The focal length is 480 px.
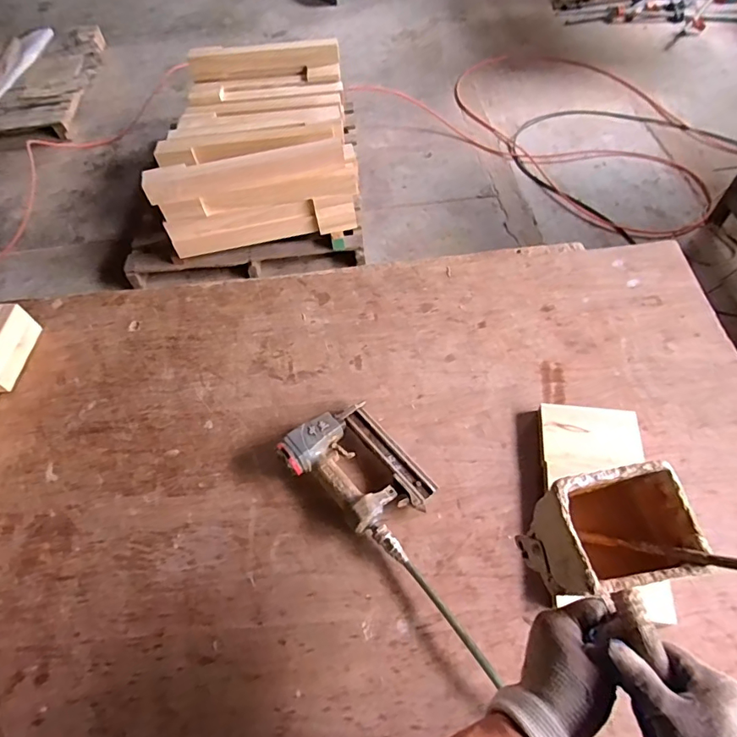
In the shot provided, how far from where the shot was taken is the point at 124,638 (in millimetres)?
679

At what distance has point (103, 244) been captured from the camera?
2.38 m

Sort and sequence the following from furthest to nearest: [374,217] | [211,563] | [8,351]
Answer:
[374,217]
[8,351]
[211,563]

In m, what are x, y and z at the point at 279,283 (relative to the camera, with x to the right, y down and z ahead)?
(-0.193, -0.186, 1.037)

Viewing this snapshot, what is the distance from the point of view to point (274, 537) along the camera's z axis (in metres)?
0.75

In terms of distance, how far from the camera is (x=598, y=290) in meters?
1.00

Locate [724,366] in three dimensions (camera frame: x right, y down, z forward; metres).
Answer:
(0.651, -0.004, 0.874)

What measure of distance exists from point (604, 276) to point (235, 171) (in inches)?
55.54

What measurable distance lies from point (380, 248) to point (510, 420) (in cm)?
164.5

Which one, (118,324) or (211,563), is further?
(118,324)

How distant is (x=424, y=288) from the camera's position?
3.329ft

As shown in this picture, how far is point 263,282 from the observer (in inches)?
40.98

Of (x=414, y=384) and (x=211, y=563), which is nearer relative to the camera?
(x=211, y=563)

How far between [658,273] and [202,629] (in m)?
1.07

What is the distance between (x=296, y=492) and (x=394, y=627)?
0.827 feet

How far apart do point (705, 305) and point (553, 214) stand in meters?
1.70

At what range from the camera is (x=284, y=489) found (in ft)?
2.60

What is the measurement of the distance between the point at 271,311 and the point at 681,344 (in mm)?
808

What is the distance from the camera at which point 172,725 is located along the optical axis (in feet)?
2.02

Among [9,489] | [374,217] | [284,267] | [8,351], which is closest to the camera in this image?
[9,489]

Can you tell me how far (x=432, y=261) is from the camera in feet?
3.44

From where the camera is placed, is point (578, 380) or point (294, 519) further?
point (578, 380)

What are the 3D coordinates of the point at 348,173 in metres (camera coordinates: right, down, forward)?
(-0.081, -0.772, 1.891)
